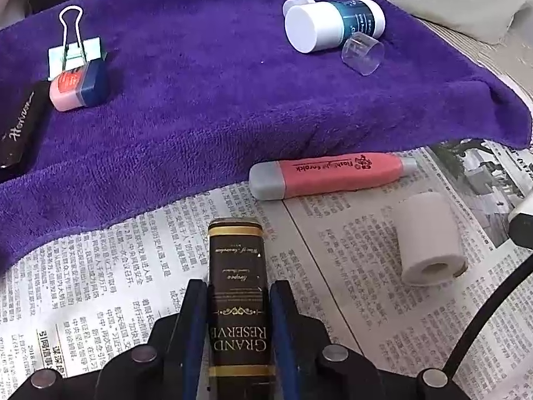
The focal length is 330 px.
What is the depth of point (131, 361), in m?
0.07
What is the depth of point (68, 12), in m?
0.19
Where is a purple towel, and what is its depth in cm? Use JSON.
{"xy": [221, 101], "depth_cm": 18.4}
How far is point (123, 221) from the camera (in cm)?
14.5
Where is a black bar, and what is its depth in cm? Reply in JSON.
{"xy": [18, 124], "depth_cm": 16.2}
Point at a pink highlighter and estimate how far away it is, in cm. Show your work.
Position in the image: (329, 174)
Opposite edges: (331, 156), (334, 192)
Apparent span = sqrt((334 - 331)^2 + (192 - 156)^2) = 36 px
Physical span ≈ 1.7 cm
Depth = focal length * physical span / apparent span = 330 * 1.7 / 36 = 15.6 cm
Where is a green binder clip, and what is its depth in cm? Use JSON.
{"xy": [73, 50], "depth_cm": 19.5}
